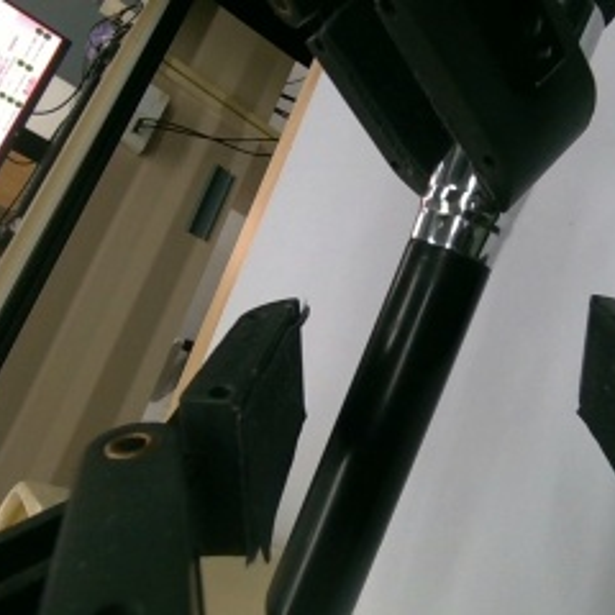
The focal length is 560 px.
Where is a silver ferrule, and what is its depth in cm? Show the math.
Pixel: (457, 224)
Endpoints: (429, 190), (499, 214)
Apparent size = √((499 - 429)² + (214 - 190)²) = 74 px
Actual size ≈ 1.3 cm
Distance = focal length × actual size / apparent size = 560 × 1.3 / 74 = 9.8 cm
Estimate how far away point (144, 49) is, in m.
1.11
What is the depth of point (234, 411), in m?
0.07
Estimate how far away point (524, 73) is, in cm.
8.4
